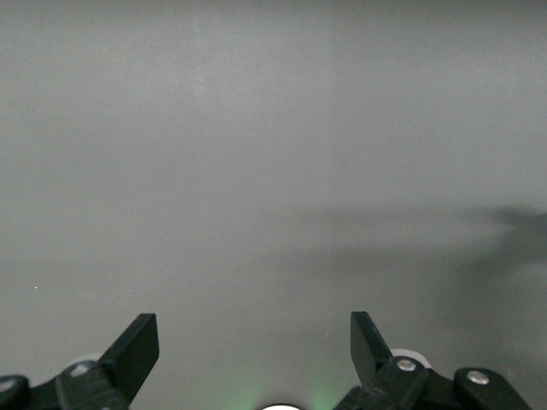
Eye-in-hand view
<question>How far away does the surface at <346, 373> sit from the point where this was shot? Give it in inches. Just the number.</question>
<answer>25.9</answer>
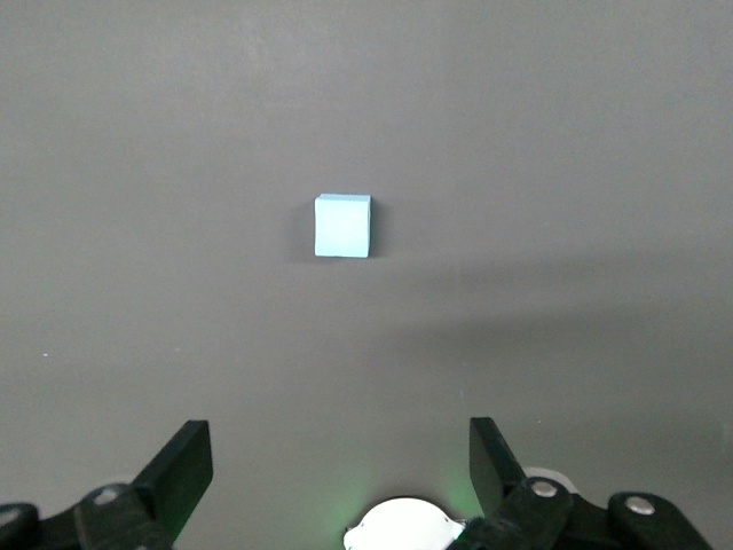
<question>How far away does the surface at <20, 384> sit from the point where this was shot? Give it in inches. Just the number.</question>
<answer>24.5</answer>
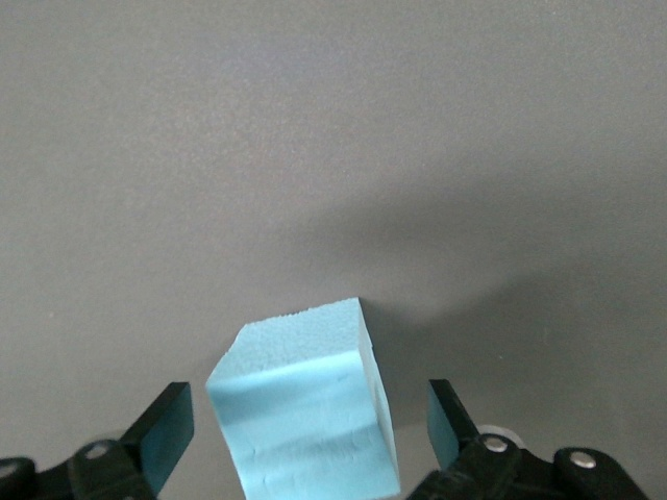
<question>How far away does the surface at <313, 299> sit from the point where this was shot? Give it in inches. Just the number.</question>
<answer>7.8</answer>
